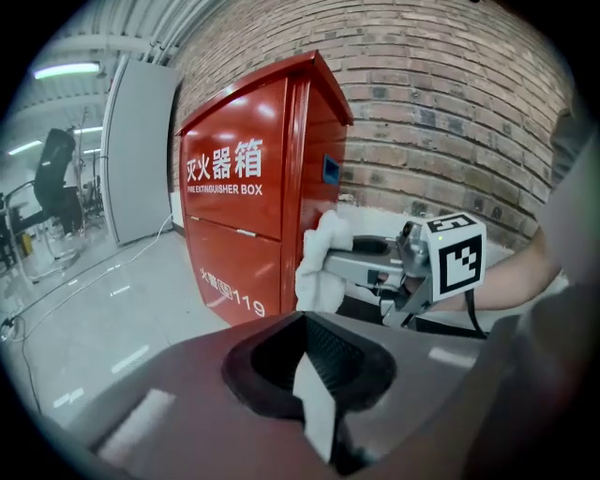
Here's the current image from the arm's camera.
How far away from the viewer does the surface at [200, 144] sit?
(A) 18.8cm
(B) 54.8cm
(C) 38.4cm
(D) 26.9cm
A
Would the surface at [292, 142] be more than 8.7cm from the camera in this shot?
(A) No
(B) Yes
B
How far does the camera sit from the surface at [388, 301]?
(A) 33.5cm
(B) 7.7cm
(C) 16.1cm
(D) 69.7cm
C
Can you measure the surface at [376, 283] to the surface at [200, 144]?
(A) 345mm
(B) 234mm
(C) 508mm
A
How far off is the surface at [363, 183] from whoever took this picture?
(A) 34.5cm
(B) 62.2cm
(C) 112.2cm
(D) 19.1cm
A
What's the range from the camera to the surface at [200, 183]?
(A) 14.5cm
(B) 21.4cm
B
